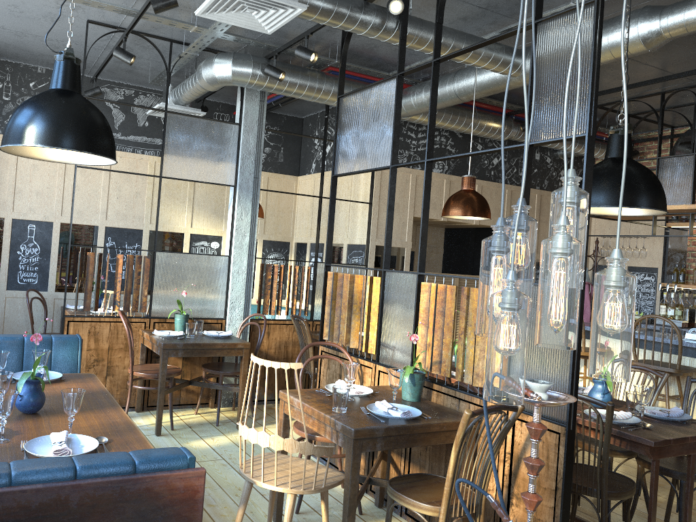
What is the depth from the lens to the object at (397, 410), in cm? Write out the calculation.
Edges: (367, 405), (421, 415)
True size parallel to the image plane ≈ 27.4 cm
Size in the image = √((421 - 367)² + (415 - 405)²) = 55 px
Focal length ≈ 600 px
Distance = focal length × true size / size in the image = 600 × 27.4 / 55 = 298.9 cm
